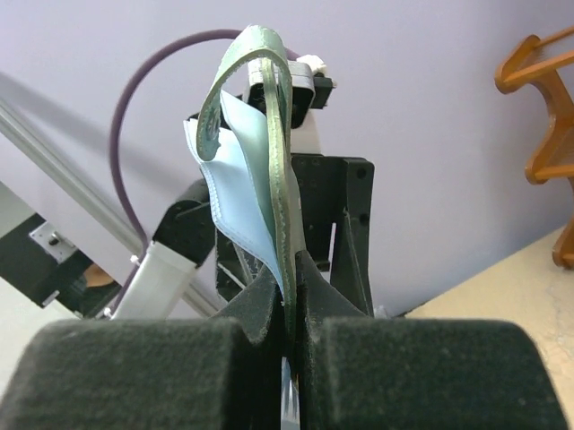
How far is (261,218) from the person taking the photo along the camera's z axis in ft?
0.33

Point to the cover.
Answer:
(256, 134)

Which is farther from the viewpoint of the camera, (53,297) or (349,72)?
(53,297)

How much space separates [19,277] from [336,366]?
1.25m

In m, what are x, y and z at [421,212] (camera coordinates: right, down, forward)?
(0.243, -0.013, 0.661)

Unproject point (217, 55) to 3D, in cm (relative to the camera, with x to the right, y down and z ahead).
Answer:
(-12.0, -26.2, 55.6)

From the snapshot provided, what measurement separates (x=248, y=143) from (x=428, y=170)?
58.2 cm

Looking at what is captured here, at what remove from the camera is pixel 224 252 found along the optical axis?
24.7 cm

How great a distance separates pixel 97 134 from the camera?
0.64 metres

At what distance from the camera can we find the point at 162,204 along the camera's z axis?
689mm

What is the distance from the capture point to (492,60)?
21.38 inches

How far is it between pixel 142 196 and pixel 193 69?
0.874ft

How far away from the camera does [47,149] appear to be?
64.7 centimetres

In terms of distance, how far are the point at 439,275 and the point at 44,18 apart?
2.734ft

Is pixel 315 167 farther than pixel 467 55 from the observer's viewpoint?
No

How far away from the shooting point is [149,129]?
2.049ft

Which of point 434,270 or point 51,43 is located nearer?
point 51,43

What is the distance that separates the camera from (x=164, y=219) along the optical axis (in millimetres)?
339
